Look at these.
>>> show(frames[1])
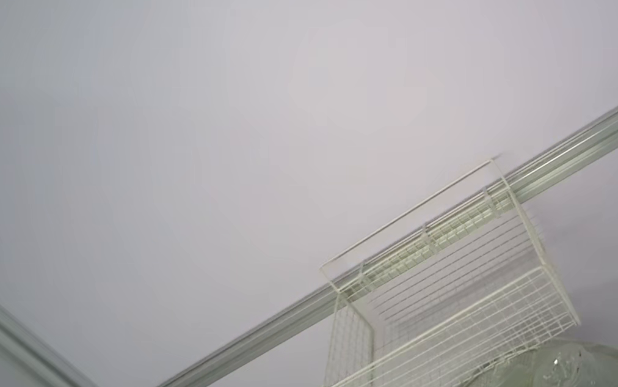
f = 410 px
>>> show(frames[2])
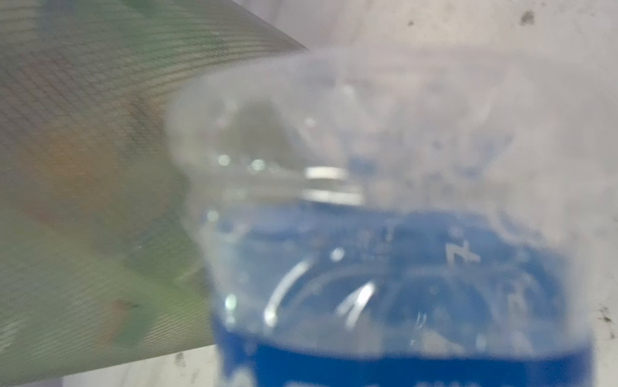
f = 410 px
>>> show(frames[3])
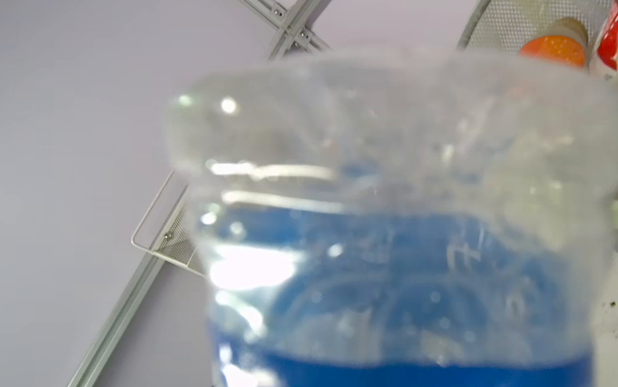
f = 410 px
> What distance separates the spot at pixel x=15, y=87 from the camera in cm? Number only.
73.3
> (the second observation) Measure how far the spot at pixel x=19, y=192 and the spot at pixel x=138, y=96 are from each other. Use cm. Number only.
5.5
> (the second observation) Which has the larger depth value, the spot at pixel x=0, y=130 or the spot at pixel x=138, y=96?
spot at pixel x=138, y=96
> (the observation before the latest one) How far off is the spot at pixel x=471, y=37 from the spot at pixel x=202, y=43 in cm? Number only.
15.0
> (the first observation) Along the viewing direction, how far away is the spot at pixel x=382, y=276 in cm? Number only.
54.9
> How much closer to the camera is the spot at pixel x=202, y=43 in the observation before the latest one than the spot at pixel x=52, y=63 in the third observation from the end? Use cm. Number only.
33.2
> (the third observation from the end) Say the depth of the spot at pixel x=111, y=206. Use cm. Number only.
61.5
